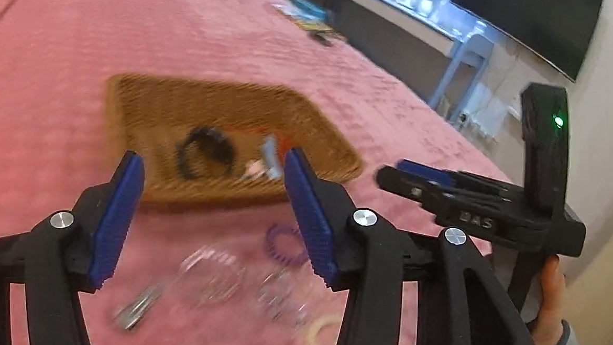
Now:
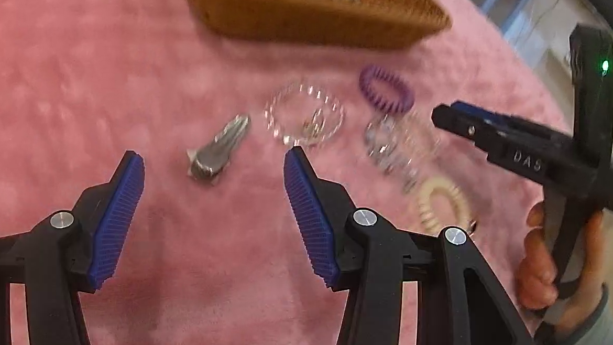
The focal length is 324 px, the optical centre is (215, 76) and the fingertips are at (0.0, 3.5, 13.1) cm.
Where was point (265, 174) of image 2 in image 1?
[171, 325]
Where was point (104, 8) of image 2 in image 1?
[51, 188]
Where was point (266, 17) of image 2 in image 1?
[177, 200]
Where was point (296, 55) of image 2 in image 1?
[209, 222]
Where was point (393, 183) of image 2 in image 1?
[282, 326]
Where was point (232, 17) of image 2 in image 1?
[153, 198]
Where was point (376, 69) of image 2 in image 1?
[282, 226]
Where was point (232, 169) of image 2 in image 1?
[147, 321]
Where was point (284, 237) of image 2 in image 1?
out of view
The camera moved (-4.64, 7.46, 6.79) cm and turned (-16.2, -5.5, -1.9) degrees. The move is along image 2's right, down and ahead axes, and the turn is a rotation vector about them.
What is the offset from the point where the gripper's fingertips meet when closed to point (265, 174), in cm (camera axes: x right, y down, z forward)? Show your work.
Same point in image 1: (171, 325)
Lens distortion: too large to triangulate
Depth by eye: about 17.1 cm
Right of the camera: about 2.8 cm
Down from the camera: about 5.4 cm
From the fingertips = (right, down, depth) - fingertips = (2.8, 5.4, 17.1) - (0.0, 3.5, 13.1) = (2.8, 1.9, 4.0) cm
Would closing now pinch that exact spot? no
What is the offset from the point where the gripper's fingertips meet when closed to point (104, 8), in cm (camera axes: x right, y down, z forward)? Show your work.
Same point in image 1: (51, 188)
Lens distortion: too large to triangulate
Depth by eye: about 23.9 cm
Right of the camera: about -8.7 cm
Down from the camera: about -5.4 cm
From the fingertips = (right, down, depth) - fingertips = (-8.7, -5.4, 23.9) - (0.0, 3.5, 13.1) = (-8.7, -8.9, 10.8) cm
Would closing now pinch that exact spot? no
